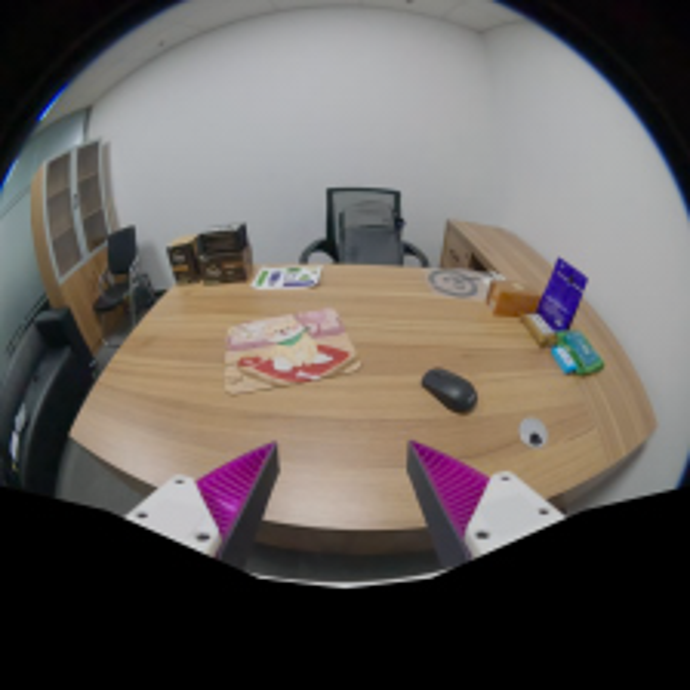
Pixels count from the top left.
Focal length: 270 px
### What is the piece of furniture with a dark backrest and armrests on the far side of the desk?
Chair

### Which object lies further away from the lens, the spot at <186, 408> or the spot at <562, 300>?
The spot at <562, 300>

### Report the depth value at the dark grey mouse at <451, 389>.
42.6 cm

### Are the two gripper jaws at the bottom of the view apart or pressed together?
Apart

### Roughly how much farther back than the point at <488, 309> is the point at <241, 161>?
81.5 cm

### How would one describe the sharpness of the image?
The image is somewhat soft, with fine details and small print appearing blurred.

